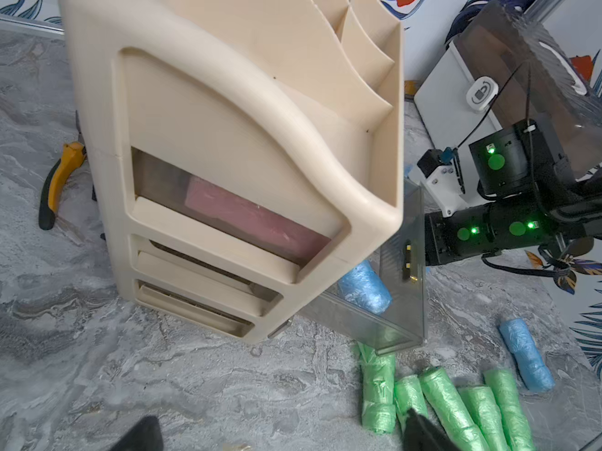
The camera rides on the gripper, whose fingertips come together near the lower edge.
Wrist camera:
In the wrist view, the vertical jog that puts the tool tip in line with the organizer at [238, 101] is 0.085m up.
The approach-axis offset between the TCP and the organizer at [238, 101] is 0.063m.
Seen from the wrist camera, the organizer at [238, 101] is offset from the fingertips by 0.017m left.
